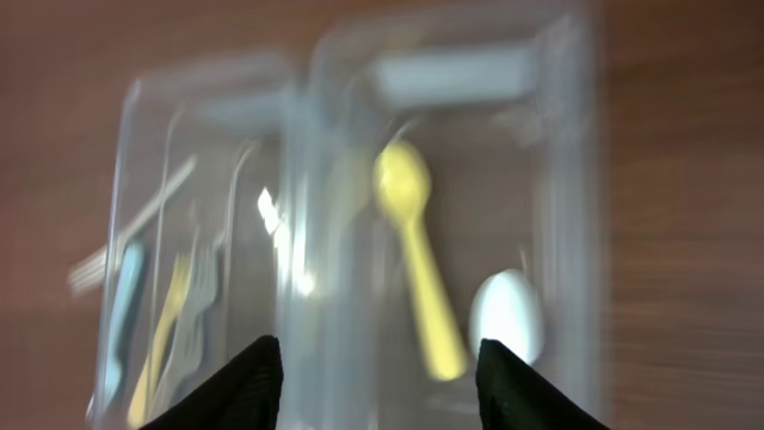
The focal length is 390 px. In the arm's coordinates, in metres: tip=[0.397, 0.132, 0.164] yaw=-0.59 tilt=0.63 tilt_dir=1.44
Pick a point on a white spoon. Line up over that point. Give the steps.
White spoon: at (505, 318)
Going straight down, the gripper lands at: (459, 299)
Error right in the picture ~ 0.029 m
Error up in the picture ~ -0.009 m
Picture right, in the arm's axes = (cos(yaw), sin(yaw)) = (cos(-0.59), sin(-0.59)) = (0.831, -0.556)
Picture up, in the arm's axes = (-sin(yaw), cos(yaw)) = (0.556, 0.831)
Move = error right * picture right + error up * picture up = 0.029 * (0.831, -0.556) + (-0.009) * (0.556, 0.831) = (0.019, -0.024) m
Goal = tip + move = (0.397, 0.132) + (0.019, -0.024) = (0.416, 0.108) m
Length of the move = sqrt(0.019**2 + (-0.024)**2) = 0.031 m
Lined up before moving (within 0.02 m)? 0.031 >= 0.02, so no
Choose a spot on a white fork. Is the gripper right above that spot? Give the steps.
White fork: at (86, 276)
Going straight down, the gripper lands at: (459, 299)
Error right in the picture ~ -0.368 m
Error up in the picture ~ 0.009 m
Picture right, in the arm's axes = (cos(yaw), sin(yaw)) = (cos(-0.59), sin(-0.59)) = (0.831, -0.556)
Picture up, in the arm's axes = (-sin(yaw), cos(yaw)) = (0.556, 0.831)
Move = error right * picture right + error up * picture up = -0.368 * (0.831, -0.556) + 0.009 * (0.556, 0.831) = (-0.301, 0.212) m
Goal = tip + move = (0.397, 0.132) + (-0.301, 0.212) = (0.096, 0.344) m
Length of the move = sqrt((-0.301)**2 + 0.212**2) = 0.368 m
Lined up (within 0.02 m)? 0.368 >= 0.02, so no
